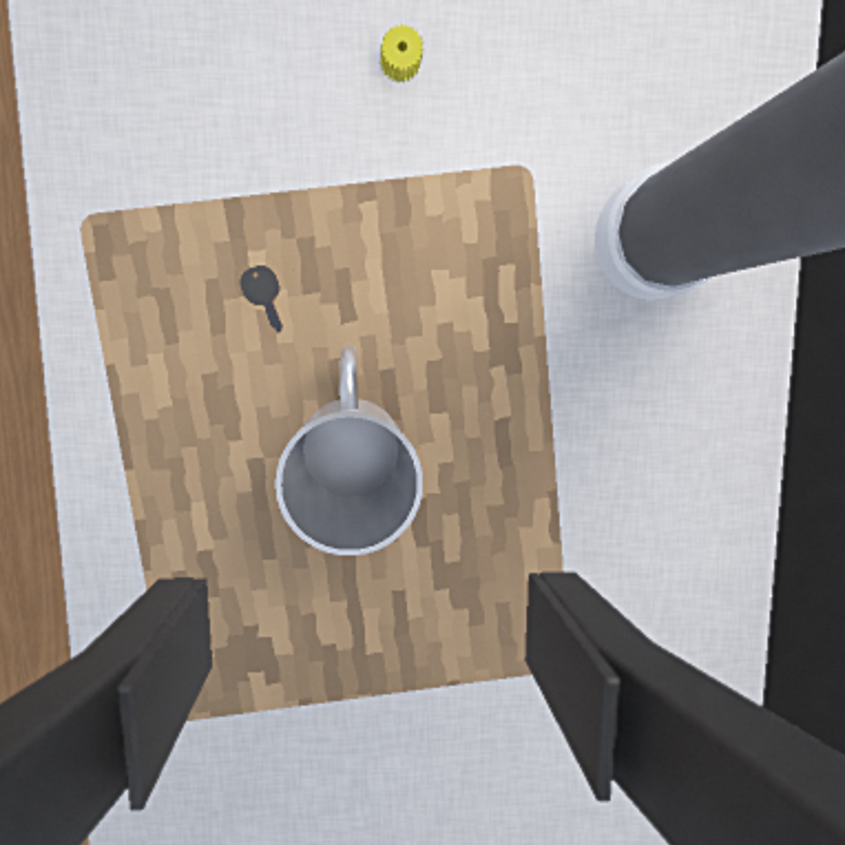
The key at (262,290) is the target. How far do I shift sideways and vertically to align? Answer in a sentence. Aiming the tool tip at the key at (262,290) without moving forward requires 2.9 inches left and 3.9 inches up.
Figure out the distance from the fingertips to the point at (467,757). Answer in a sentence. The gap between the jaw tips and the point at (467,757) is about 15.0 inches.
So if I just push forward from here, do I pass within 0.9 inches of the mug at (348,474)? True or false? false
